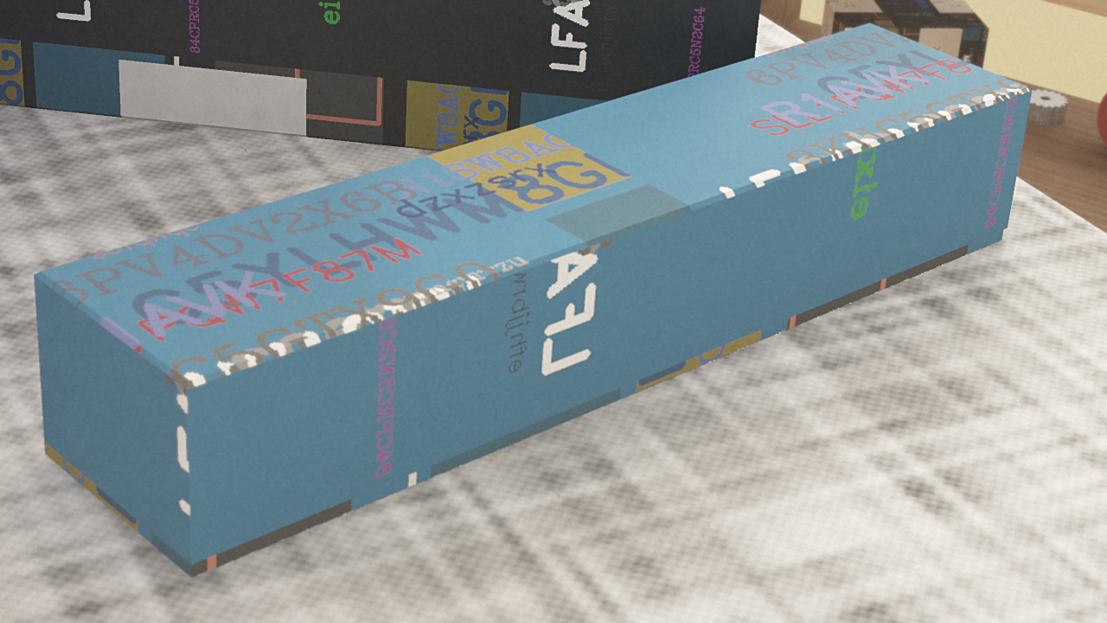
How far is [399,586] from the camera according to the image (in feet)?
1.111

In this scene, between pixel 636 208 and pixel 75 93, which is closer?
pixel 636 208

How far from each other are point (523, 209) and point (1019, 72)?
216.3cm

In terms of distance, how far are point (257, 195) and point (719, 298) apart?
11.4 centimetres

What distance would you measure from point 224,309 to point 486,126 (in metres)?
0.151

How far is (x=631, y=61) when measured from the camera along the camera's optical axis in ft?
1.539

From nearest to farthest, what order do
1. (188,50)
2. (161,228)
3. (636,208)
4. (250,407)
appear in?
(250,407), (636,208), (161,228), (188,50)

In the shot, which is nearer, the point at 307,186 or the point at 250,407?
the point at 250,407

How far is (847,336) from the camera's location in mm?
420

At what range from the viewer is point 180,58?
0.482 meters

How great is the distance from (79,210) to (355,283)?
12.0 cm

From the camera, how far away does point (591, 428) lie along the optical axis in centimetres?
38.4

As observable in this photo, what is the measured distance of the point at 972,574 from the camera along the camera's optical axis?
351 mm

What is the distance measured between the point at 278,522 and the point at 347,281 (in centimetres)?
4.1

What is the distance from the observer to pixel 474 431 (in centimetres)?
36.8

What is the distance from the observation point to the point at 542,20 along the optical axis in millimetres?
467

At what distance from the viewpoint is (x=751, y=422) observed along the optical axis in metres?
0.389

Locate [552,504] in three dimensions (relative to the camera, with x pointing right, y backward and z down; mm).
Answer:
(0, -362, 33)

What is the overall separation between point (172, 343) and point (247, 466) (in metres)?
0.023

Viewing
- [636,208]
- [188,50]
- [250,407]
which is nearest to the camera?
[250,407]

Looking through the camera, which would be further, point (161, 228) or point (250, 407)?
point (161, 228)

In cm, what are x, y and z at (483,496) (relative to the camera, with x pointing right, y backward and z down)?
(-1.2, -36.3, 3.1)

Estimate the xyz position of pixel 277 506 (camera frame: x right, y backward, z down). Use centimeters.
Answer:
(-4.4, -34.3, 3.1)
